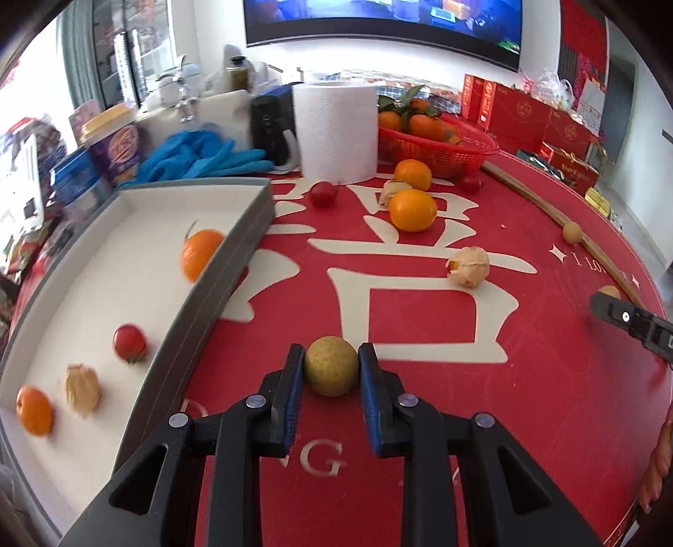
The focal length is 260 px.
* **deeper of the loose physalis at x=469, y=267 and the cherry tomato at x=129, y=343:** the loose physalis
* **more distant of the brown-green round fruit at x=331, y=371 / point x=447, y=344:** point x=447, y=344
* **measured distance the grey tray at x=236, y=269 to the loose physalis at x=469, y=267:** 5.8 inches
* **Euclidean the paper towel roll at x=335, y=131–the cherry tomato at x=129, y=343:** 8.8 inches
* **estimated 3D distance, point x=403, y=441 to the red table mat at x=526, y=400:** 3.9 inches
